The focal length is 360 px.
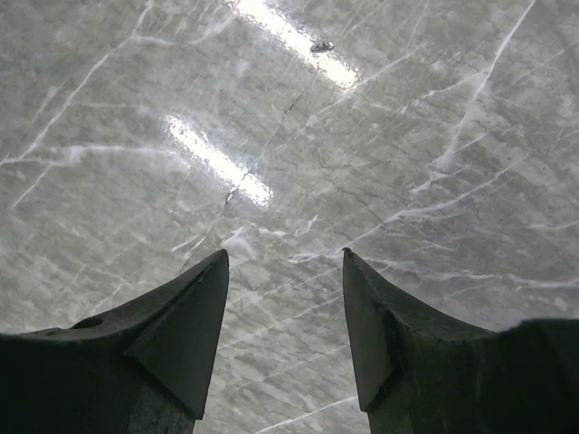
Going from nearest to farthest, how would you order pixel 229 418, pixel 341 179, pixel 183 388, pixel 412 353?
pixel 412 353 < pixel 183 388 < pixel 341 179 < pixel 229 418

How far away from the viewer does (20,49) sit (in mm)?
246

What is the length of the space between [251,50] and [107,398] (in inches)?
7.86

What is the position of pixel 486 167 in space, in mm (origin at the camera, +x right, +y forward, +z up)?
(107, 199, 27)

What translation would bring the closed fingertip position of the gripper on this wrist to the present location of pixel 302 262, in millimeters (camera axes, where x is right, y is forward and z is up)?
(9, 88, -13)

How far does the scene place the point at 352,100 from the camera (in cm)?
20.6

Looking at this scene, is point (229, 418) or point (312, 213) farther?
point (229, 418)

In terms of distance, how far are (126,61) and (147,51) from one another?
0.057 ft

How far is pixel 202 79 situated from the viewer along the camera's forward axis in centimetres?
22.3

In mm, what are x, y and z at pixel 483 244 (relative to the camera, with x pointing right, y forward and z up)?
(111, 209, -17)

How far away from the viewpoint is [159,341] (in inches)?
3.03

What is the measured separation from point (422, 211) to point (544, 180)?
66 millimetres

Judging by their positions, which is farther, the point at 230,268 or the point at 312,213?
the point at 230,268

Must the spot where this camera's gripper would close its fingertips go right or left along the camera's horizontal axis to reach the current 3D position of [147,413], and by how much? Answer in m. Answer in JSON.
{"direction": "left", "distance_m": 0.026}

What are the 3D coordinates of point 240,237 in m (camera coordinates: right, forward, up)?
(-0.039, 0.243, -0.015)

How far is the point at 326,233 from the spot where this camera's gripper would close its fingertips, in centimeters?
8.4

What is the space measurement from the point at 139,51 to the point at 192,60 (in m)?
0.037

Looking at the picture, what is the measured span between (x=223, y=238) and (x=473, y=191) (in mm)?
160

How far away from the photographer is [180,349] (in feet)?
0.296

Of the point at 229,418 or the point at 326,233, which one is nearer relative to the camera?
the point at 326,233

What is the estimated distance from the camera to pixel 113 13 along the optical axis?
0.225 metres

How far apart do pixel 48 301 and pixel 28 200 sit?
0.087 m

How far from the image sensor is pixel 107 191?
0.846 feet

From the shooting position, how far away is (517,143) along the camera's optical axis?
0.633 feet

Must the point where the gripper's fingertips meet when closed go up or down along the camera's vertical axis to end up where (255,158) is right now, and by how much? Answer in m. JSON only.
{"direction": "up", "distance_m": 0.054}

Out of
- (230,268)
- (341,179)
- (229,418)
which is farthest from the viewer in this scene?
(229,418)

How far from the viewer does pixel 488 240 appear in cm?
20.8
